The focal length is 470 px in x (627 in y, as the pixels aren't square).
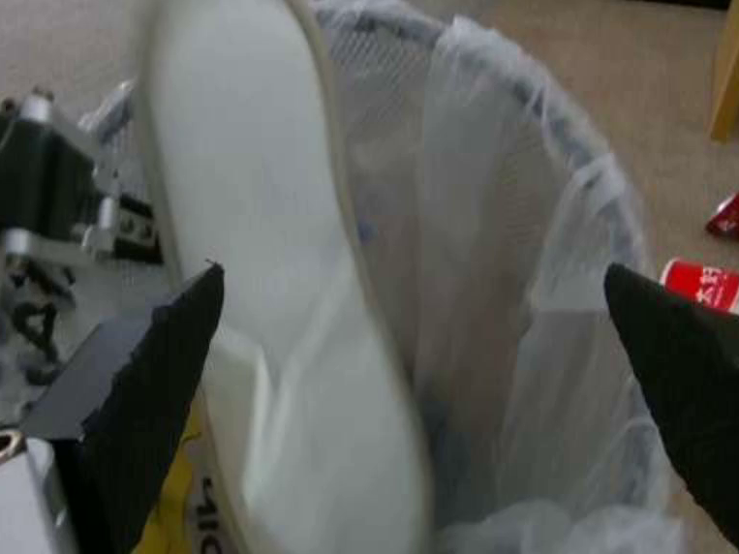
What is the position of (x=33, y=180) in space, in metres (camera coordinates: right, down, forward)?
(-0.095, -0.020, 0.131)

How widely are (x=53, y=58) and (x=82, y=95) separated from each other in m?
0.257

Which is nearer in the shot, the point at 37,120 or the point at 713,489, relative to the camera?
the point at 713,489

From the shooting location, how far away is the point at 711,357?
0.087 m

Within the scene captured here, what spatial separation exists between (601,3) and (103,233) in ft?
4.690

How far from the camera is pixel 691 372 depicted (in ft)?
0.304

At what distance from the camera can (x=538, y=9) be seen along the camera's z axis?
1.243 m

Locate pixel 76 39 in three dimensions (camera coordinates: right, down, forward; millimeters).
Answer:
(-823, -500, 1299)

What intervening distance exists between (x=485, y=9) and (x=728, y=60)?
0.625 m

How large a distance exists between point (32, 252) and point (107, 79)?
1.159m

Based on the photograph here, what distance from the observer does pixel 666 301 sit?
0.101 meters

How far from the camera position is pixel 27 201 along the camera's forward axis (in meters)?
0.130

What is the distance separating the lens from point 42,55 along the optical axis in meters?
1.221

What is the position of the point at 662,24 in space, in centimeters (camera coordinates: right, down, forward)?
(73.4, -47.6, 113.6)

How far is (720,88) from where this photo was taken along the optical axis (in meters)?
0.793

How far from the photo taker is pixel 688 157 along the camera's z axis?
0.736m

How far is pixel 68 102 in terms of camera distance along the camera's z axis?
3.401 feet

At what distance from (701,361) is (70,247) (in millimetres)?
171

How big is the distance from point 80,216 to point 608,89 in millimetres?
986
